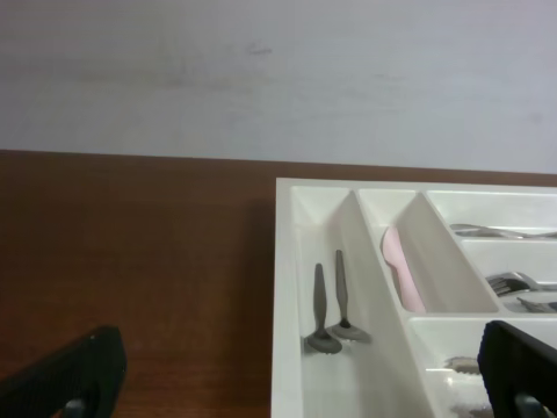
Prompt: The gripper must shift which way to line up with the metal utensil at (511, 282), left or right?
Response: Right.

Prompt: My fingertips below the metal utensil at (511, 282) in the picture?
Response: Yes.

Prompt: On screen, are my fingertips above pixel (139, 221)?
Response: No.

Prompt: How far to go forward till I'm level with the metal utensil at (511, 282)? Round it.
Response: Roughly 23 centimetres.

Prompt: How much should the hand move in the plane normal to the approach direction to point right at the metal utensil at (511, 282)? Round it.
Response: 20 centimetres right, 15 centimetres down.

